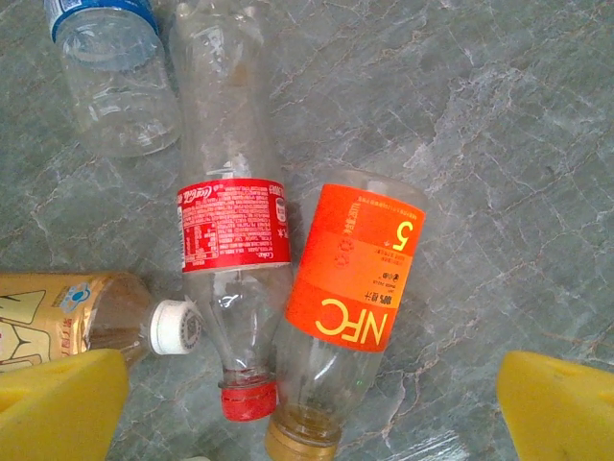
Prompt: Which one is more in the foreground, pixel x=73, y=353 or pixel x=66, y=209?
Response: pixel x=73, y=353

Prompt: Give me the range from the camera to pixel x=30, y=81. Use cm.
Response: 29.3

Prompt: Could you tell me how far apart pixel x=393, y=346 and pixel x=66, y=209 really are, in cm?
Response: 25.1

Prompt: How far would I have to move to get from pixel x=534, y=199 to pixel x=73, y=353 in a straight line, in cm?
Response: 27.7

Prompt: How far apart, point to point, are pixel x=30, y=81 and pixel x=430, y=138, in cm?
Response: 30.8

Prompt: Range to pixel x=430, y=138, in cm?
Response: 24.4

